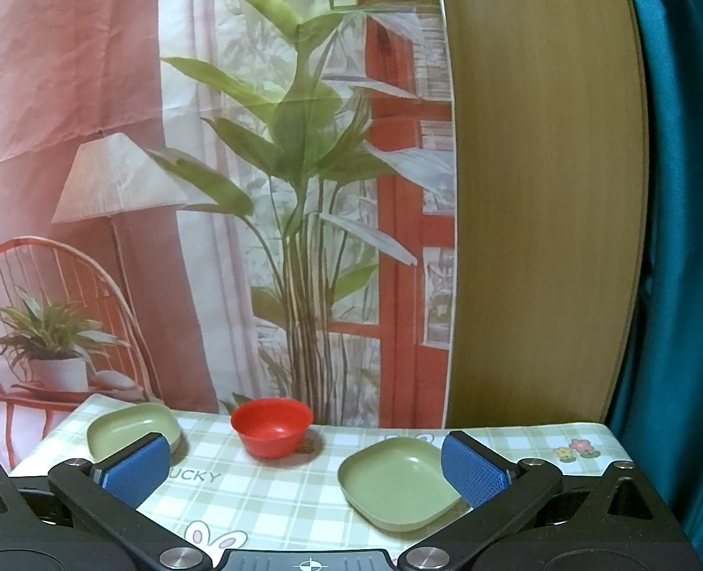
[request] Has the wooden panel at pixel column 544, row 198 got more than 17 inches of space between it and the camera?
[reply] yes
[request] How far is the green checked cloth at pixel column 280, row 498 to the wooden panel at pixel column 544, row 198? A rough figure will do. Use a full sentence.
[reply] Between the green checked cloth at pixel column 280, row 498 and the wooden panel at pixel column 544, row 198, the distance is 22 inches.
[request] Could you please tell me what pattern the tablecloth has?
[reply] It has a pale green and white checked pattern with printed decorations such as a bunny and flowers.
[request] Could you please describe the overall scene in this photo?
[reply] A robot gripper with blue pads reaches over a table covered with a patterned cloth, on which some dishes are set out. Behind the table hangs a printed backdrop showing a tall leafy plant, a lamp and a chair. A wooden panel and a teal curtain are on the right.
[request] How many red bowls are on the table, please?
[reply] One red bowl
